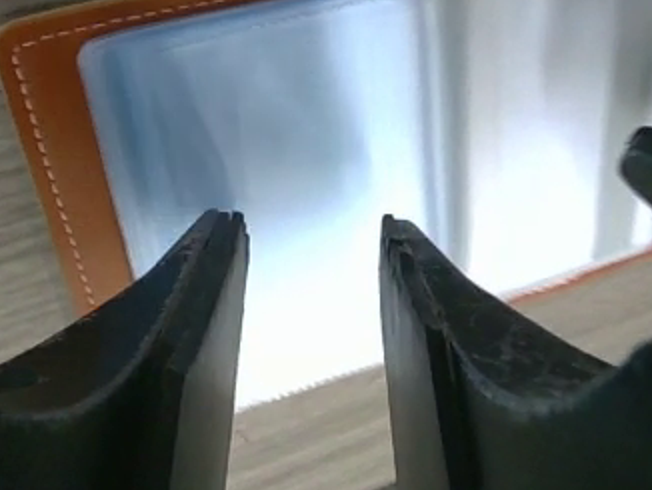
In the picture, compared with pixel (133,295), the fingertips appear higher.
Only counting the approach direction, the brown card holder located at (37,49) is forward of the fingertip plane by 1.5 cm.
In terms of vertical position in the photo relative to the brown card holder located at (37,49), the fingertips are further down.
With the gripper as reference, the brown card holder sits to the left.
